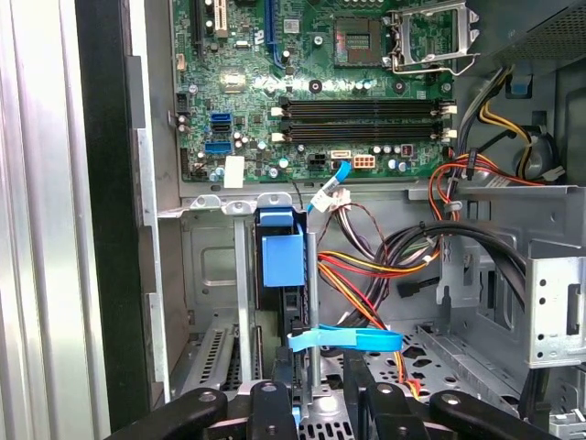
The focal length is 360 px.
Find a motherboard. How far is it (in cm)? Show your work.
Pixel: (286, 86)
Opposite edges: (176, 91), (452, 87)
Size in the image = √((452 − 176)² + (91 − 87)²) = 276 px
Physical size ≈ 24.1 cm
Depth = focal length × physical size / size in the image = 360 × 24.1 / 276 = 31.4 cm
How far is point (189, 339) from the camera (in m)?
0.336
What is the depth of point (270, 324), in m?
0.189
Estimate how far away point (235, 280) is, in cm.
33.7
